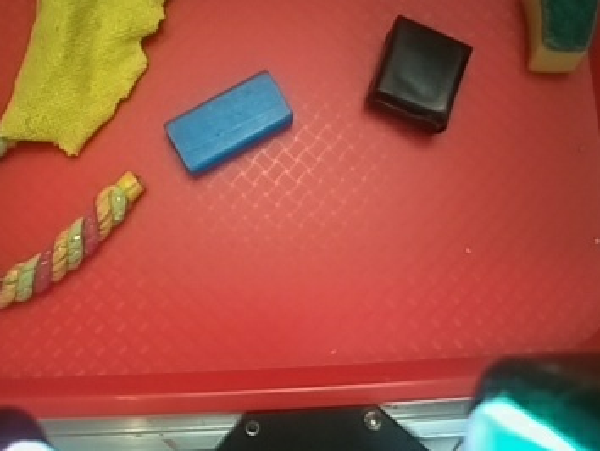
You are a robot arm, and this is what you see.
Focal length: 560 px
How wide is the blue block at (251, 111) from the gripper's point of view (millimeters)? A rough figure will do. Write numbers in words.
thirty-two millimetres
What is the length of the blue block at (251, 111) at its widest or tallest, whichever is longer (millimeters)? A rough figure will do. Write numbers in words.
sixty millimetres
